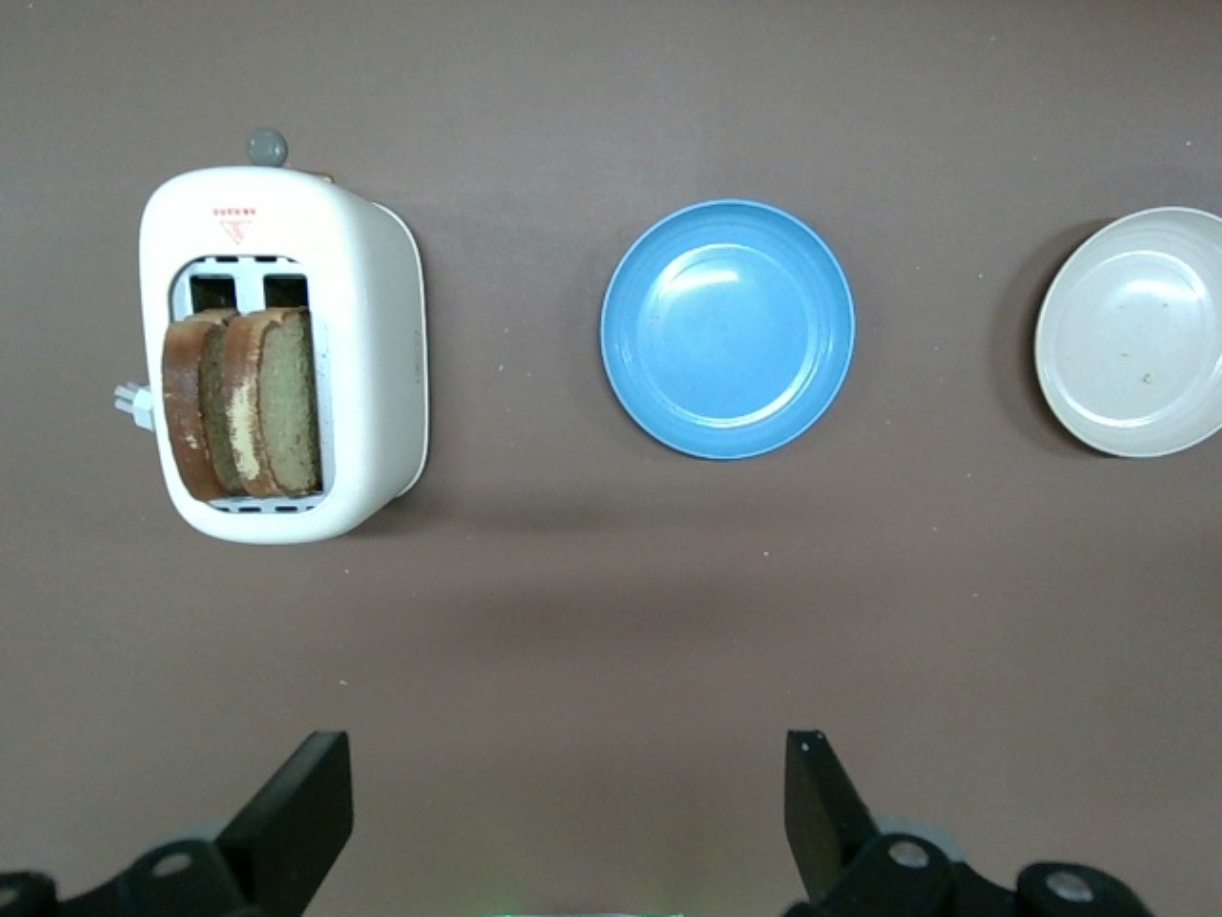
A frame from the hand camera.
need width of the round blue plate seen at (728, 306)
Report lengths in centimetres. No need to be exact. 20 centimetres, roughly.
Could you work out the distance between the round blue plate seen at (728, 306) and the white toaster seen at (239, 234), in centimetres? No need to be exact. That's roughly 35 centimetres.
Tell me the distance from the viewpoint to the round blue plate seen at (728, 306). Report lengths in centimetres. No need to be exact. The camera is 59 centimetres from the round blue plate seen at (728, 306).
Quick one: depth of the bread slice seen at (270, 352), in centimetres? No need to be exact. 39 centimetres, roughly.
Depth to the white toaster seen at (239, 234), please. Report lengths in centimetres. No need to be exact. Somewhere near 41 centimetres.
